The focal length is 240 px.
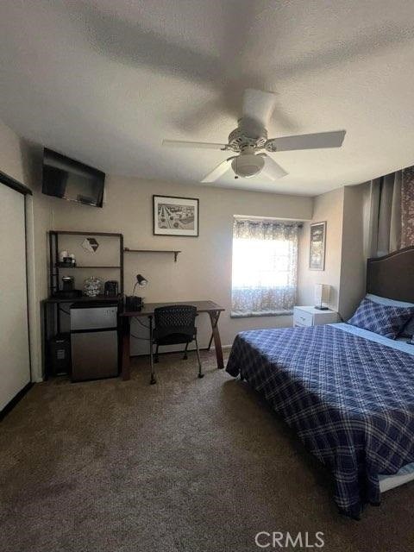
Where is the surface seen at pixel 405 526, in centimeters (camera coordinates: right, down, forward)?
(100, 126, 121)

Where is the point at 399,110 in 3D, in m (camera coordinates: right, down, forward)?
(1.31, -1.12, 1.63)

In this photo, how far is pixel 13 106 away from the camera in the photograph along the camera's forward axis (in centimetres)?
170

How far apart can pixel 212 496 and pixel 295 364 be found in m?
1.01

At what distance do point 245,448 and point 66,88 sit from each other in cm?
266

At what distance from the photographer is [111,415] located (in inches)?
81.6

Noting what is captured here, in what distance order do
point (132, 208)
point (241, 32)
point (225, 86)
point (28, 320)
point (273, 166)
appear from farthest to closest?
point (132, 208)
point (28, 320)
point (273, 166)
point (225, 86)
point (241, 32)

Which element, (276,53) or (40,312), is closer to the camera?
(276,53)

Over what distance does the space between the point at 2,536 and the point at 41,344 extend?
69.2 inches

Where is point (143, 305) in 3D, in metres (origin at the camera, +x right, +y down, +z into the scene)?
(-0.83, 0.39, 3.14)

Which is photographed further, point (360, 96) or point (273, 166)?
point (273, 166)

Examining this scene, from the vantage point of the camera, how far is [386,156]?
7.80 feet

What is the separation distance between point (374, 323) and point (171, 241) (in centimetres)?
272

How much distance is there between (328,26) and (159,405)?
108 inches

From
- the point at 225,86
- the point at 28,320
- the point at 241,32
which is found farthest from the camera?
the point at 28,320

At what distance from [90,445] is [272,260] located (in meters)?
3.35

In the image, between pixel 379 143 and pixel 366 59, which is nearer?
pixel 366 59

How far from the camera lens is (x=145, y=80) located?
1.40 meters

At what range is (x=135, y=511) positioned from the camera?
1277 millimetres

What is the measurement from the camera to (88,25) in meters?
1.08

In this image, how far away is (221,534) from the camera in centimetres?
118

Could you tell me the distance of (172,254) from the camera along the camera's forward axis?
11.1 ft

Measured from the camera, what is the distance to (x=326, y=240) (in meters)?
3.63
